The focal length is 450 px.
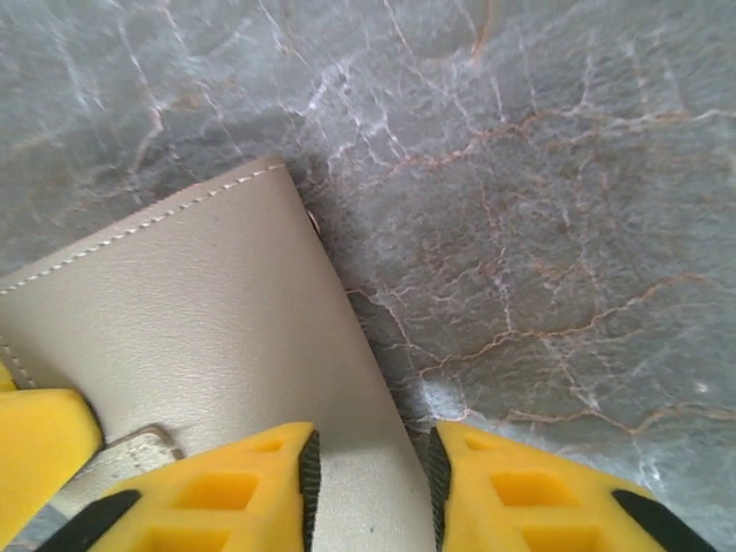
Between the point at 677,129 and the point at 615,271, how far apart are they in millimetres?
26

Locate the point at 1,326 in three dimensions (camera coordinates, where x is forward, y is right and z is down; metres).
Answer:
(0.094, -0.078, 0.011)

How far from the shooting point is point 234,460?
7.2cm

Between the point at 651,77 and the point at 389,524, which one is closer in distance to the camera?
the point at 651,77

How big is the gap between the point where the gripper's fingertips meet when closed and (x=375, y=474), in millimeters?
11

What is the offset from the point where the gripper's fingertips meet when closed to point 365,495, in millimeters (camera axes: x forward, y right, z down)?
(7, -2, 15)

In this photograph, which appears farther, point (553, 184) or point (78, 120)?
point (78, 120)

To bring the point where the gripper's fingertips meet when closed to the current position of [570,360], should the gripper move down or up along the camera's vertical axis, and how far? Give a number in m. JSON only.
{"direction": "up", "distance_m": 0.017}

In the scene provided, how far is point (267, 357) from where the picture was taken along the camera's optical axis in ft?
0.299

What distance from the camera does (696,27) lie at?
0.069m

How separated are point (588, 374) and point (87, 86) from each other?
0.450ft

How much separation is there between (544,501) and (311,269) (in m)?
0.057

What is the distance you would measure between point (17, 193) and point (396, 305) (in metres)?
0.122

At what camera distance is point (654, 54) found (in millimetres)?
72

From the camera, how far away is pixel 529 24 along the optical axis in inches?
3.03

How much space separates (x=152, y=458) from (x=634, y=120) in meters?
0.118

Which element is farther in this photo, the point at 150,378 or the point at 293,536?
the point at 150,378

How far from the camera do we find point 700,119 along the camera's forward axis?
7.2cm

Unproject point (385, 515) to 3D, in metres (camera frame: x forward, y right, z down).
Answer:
(0.101, 0.003, 0.055)

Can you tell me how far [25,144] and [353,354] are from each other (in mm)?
115

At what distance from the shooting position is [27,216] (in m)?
0.137

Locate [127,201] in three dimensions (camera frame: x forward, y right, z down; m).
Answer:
(0.121, -0.066, -0.019)

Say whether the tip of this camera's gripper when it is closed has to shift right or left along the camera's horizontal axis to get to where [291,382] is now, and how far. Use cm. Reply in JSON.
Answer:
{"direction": "left", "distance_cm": 1.7}

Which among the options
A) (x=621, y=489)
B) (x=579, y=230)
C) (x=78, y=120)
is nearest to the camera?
(x=621, y=489)

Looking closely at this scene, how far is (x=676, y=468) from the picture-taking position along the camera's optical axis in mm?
90

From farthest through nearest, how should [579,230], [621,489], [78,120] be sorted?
[78,120] → [579,230] → [621,489]

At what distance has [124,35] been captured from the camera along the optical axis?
10.6cm
